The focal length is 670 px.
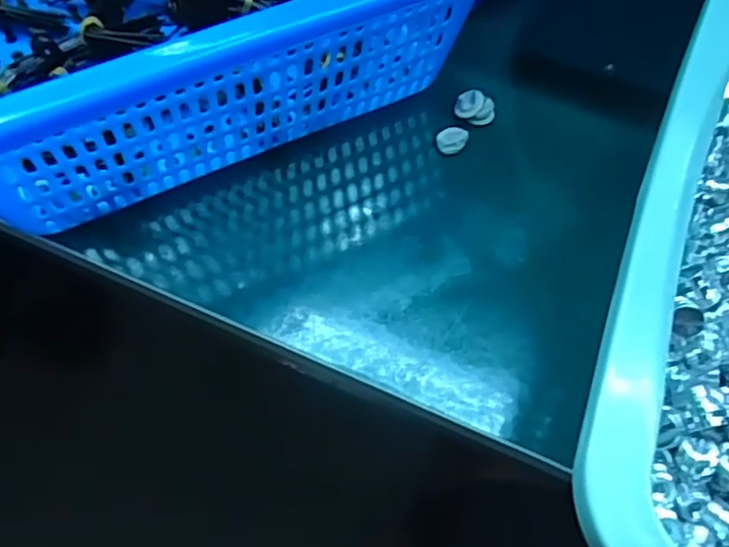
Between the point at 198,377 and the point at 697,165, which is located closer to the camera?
the point at 697,165

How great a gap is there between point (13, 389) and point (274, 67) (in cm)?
87.3

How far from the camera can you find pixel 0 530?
0.99m

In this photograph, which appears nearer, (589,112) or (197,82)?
(197,82)

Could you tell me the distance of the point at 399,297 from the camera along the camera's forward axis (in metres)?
0.38

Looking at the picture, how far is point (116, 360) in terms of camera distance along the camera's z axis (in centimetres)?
103.1

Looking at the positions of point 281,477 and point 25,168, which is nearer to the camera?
point 25,168

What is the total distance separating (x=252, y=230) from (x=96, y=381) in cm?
74.1

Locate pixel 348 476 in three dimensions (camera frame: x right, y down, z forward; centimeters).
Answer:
(-2.4, 30.9, 101.7)

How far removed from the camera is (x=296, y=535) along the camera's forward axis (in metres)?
1.01

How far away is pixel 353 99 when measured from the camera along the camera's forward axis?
0.41 m

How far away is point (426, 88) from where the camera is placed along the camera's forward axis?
44.8cm

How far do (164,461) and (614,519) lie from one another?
0.93 meters

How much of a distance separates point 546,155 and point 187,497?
2.708ft

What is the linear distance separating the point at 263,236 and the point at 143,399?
2.408 ft

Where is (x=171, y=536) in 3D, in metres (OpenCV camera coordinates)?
(-0.293, 0.398, 1.012)

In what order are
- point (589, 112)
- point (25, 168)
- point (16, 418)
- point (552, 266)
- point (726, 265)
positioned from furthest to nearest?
point (16, 418)
point (589, 112)
point (552, 266)
point (25, 168)
point (726, 265)

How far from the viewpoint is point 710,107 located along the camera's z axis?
295 millimetres

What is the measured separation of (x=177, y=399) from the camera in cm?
104.6

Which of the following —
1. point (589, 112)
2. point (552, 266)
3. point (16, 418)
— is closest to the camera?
point (552, 266)

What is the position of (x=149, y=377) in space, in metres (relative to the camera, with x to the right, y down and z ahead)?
(-0.334, 0.162, 1.037)

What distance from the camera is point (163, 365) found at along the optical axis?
1042 mm

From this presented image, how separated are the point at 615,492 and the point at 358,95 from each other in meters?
0.28
